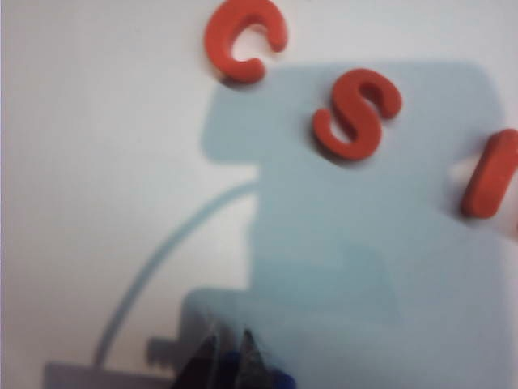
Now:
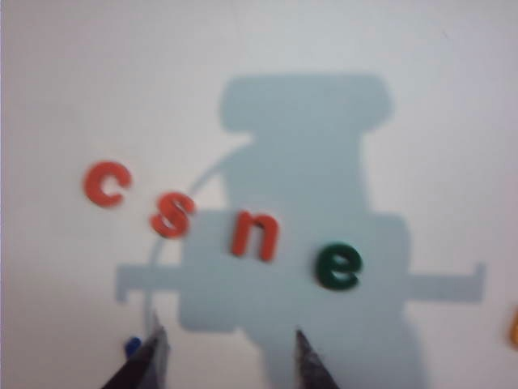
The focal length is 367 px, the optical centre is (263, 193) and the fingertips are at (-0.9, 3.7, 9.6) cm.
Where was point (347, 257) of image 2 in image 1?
out of view
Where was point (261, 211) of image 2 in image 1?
out of view
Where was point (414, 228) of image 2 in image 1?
out of view
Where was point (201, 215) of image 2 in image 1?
[405, 125]
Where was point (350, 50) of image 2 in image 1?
out of view
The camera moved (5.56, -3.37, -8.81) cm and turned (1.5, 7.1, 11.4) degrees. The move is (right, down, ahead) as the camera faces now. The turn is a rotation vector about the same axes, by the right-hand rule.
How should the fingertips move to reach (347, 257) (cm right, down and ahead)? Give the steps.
Same point in image 1: out of view, so can't triangulate
Estimated depth ≈ 18.5 cm
Right of the camera = (x - centre x) · depth / focal length = (347 - 263) · 18.5 / 367 = 4.2 cm
Down from the camera = (y - centre y) · depth / focal length = (257 - 193) · 18.5 / 367 = 3.2 cm
Offset = (right, down, depth) - fingertips = (4.2, 3.2, 18.5) - (-0.9, 3.7, 9.6) = (5.1, -0.5, 8.9) cm
If I closed now, would that point be between the fingertips? no
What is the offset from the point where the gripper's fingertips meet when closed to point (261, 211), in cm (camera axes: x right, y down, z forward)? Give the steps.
Same point in image 1: out of view, so can't triangulate
Estimated depth ≈ 19.2 cm
Right of the camera = (x - centre x) · depth / focal length = (261 - 263) · 19.2 / 367 = -0.1 cm
Down from the camera = (y - centre y) · depth / focal length = (211 - 193) · 19.2 / 367 = 0.9 cm
Offset = (right, down, depth) - fingertips = (-0.1, 0.9, 19.2) - (-0.9, 3.7, 9.6) = (0.8, -2.8, 9.6) cm
If I closed now, would that point be between the fingertips? no
